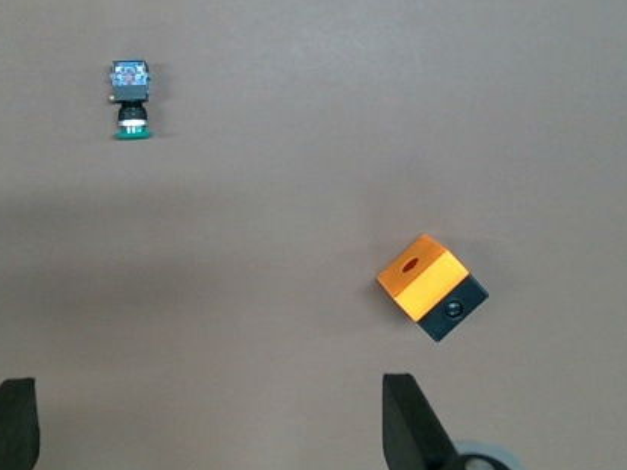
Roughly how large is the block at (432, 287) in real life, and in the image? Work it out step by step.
Real span ≈ 9.1 cm
Edge pixels: (401, 253), (462, 318)
Span in the image = sqrt((462 - 401)^2 + (318 - 253)^2) = 89 px
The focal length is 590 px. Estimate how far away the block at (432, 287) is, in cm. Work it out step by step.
Distance from the camera = focal length * real span / span in the image = 590 * 9.1 / 89 = 60.3 cm
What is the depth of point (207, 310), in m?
0.650
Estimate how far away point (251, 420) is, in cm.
66.8
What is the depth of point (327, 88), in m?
0.622
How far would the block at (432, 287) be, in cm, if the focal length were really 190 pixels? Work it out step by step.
Distance from the camera = focal length * real span / span in the image = 190 * 9.1 / 89 = 19.4 cm
